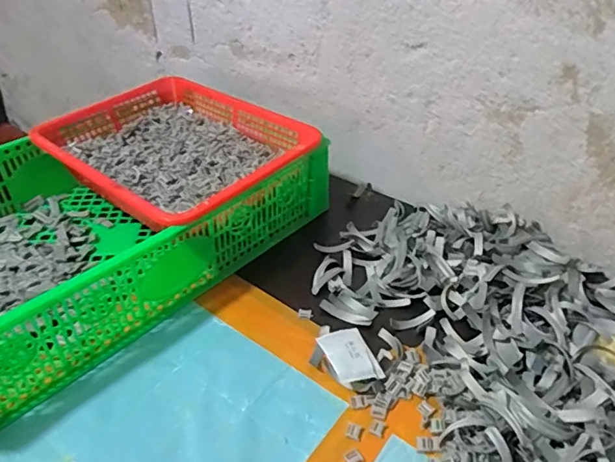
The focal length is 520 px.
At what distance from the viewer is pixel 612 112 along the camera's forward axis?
1.636ft

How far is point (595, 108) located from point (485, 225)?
0.510ft

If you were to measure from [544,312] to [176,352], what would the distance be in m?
0.352

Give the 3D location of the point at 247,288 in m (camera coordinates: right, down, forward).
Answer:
(-0.064, 0.062, 0.553)

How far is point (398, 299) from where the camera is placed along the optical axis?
538mm

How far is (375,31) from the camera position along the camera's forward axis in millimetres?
607

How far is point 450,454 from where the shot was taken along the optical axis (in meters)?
0.397

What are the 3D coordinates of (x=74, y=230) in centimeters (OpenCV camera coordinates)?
(-27.2, -0.1, 60.3)

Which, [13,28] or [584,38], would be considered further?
[13,28]

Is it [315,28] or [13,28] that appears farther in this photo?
[13,28]

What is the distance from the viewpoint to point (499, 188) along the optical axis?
606mm

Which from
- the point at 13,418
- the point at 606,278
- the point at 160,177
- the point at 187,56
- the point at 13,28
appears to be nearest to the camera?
the point at 13,418

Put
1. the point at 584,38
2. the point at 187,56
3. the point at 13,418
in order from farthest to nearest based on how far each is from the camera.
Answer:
the point at 187,56 → the point at 584,38 → the point at 13,418

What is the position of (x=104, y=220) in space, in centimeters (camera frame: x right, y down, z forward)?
(-24.6, -1.3, 62.7)

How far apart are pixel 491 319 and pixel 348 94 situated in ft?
1.125

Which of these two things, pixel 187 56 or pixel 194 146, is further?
pixel 187 56

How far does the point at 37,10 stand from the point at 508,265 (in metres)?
0.994

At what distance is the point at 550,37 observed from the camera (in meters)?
0.499

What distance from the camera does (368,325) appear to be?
508 millimetres

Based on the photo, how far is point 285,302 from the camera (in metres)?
0.531

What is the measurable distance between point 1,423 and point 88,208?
29.6 centimetres

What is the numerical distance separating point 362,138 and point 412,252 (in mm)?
197

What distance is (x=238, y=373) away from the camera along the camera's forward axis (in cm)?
46.2
